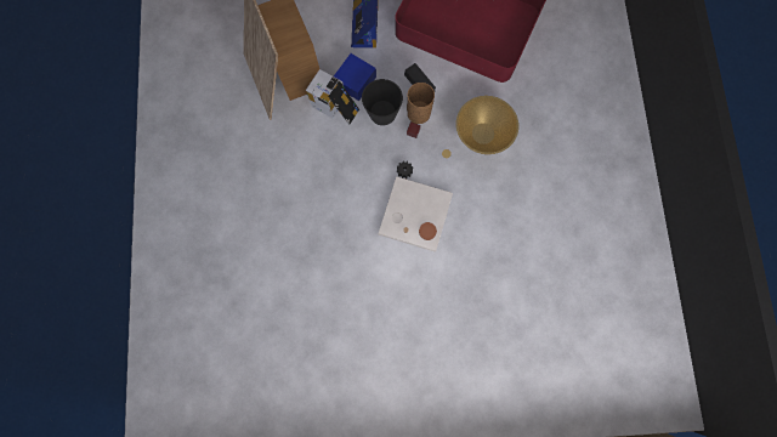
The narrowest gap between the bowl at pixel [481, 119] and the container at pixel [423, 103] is 2 inches.
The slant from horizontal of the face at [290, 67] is 90°.
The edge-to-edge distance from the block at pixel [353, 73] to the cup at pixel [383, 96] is 1 inch.
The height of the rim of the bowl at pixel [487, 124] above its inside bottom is 2 inches.
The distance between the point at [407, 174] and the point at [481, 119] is 8 inches.
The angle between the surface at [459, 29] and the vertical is 90°.
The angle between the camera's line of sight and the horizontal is 78°.
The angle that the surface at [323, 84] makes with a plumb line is 90°.
